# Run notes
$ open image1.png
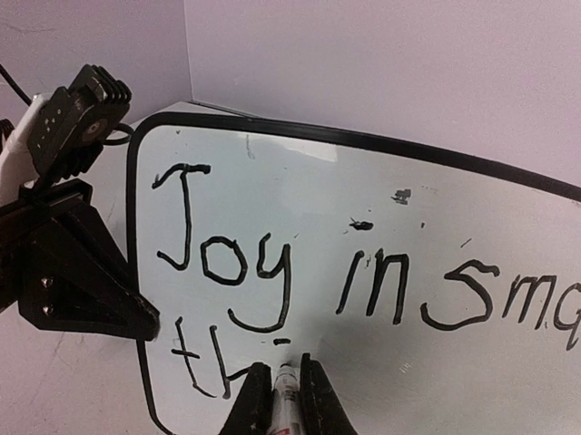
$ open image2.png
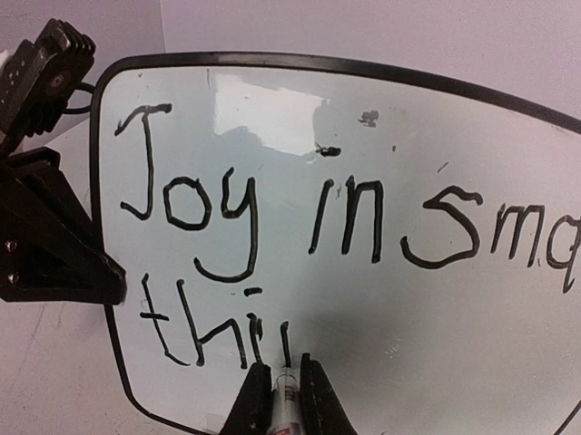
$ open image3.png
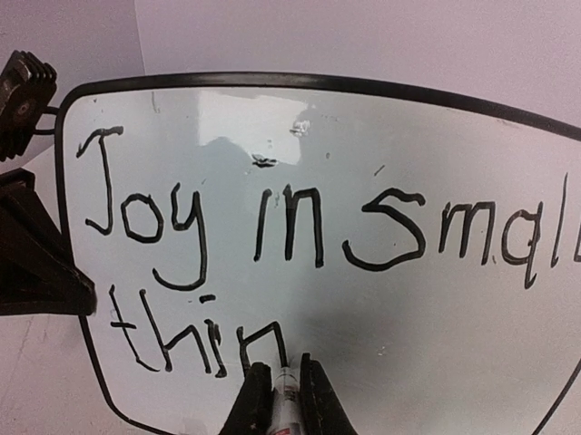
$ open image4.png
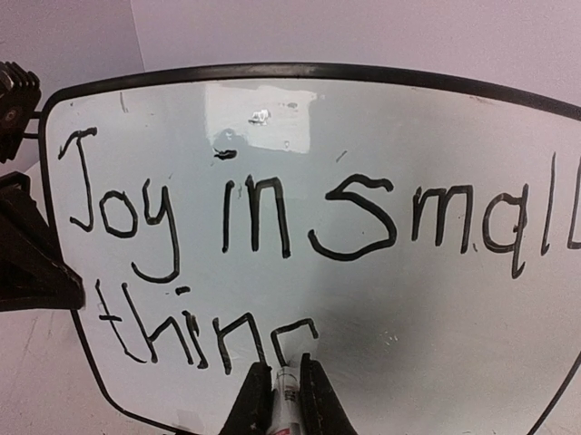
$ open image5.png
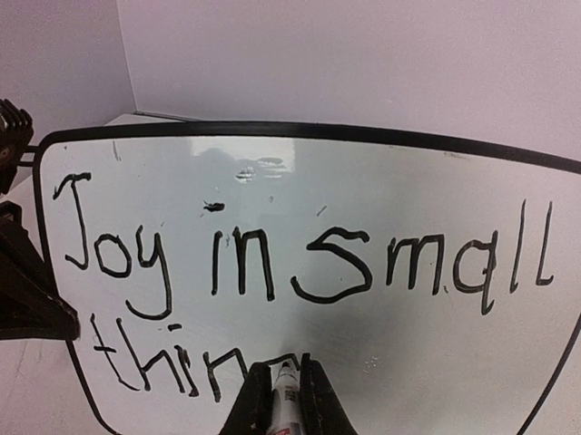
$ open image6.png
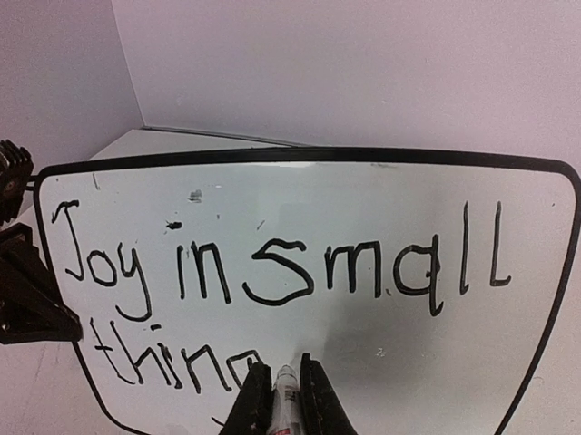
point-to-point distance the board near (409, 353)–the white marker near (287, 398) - 7.6 centimeters
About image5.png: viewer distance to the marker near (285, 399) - 7.1 centimeters
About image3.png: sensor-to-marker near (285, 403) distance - 8.0 centimeters
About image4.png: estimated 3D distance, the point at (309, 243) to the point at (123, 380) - 14.6 centimeters
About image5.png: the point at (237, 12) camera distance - 46.3 centimeters
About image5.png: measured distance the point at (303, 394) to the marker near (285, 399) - 0.5 centimeters
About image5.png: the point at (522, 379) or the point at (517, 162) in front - the point at (517, 162)
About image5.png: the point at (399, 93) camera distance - 44.0 centimeters
